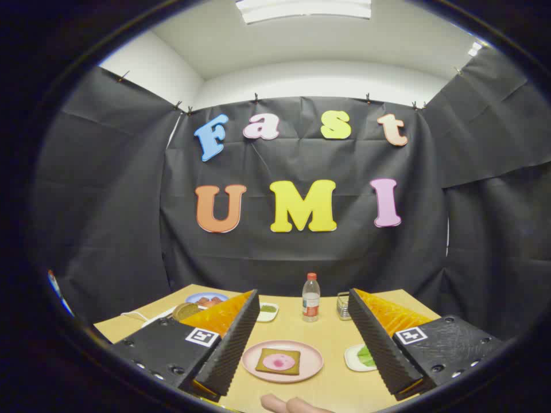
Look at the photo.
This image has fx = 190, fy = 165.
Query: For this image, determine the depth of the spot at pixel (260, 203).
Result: 101.0 cm.
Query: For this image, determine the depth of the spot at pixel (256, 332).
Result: 47.0 cm.
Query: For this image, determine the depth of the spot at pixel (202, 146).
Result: 110.5 cm.
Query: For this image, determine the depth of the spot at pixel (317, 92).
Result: 105.6 cm.
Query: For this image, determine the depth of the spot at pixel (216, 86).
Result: 121.4 cm.
